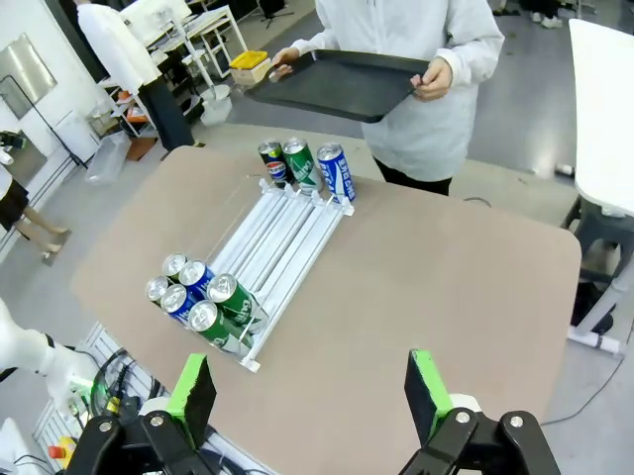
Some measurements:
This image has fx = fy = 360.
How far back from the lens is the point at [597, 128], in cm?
It's roughly 69.9 centimeters from the lens.

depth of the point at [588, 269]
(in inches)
52.0 inches.

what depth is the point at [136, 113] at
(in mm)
I'd estimate 2971 millimeters.

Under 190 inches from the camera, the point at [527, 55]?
Yes.

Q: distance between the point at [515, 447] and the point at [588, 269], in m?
Roughly 1.699 meters.

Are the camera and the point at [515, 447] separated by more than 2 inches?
Yes.

